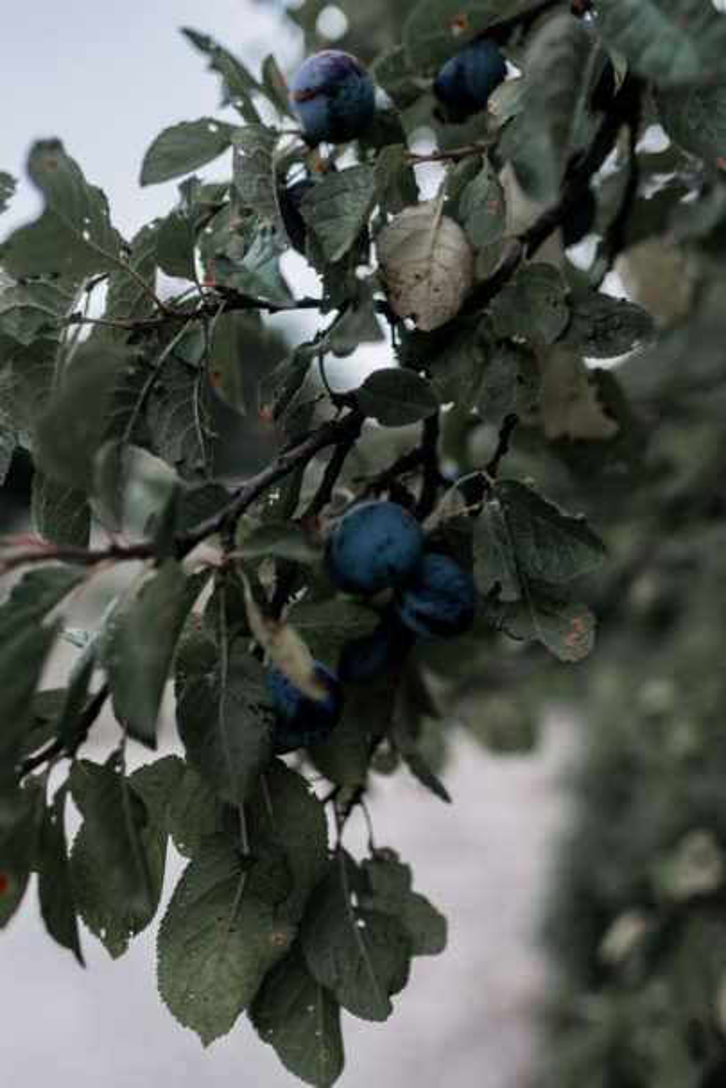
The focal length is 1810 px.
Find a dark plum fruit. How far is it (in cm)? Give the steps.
Position in the image: (375, 547)
Edges: (334, 578), (413, 517)
Apparent size = √((413 − 334)² + (578 − 517)²) = 100 px
Actual size ≈ 3.0 cm
Distance from the camera = focal length × actual size ÷ apparent size = 1810 × 3.0 ÷ 100 = 54.3 cm
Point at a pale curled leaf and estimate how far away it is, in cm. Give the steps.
Position in the image: (425, 264)
Edges: (416, 205), (434, 327)
Apparent size = √((434 − 416)² + (327 − 205)²) = 123 px
Actual size ≈ 3.7 cm
Distance from the camera = focal length × actual size ÷ apparent size = 1810 × 3.7 ÷ 123 = 54.4 cm
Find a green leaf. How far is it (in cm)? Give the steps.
Position in the image: (221, 936)
Edges: (196, 1031), (235, 839)
Apparent size = √((235 − 196)² + (1031 − 839)²) = 196 px
Actual size ≈ 5.6 cm
Distance from the camera = focal length × actual size ÷ apparent size = 1810 × 5.6 ÷ 196 = 51.7 cm
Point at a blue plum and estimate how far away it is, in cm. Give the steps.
Position in the image: (332, 97)
Edges: (327, 49), (337, 142)
Apparent size = √((337 − 327)² + (142 − 49)²) = 94 px
Actual size ≈ 2.9 cm
Distance from the camera = focal length × actual size ÷ apparent size = 1810 × 2.9 ÷ 94 = 55.8 cm
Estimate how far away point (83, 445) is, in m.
0.451
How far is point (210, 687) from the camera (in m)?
0.489
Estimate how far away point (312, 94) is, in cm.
55.0
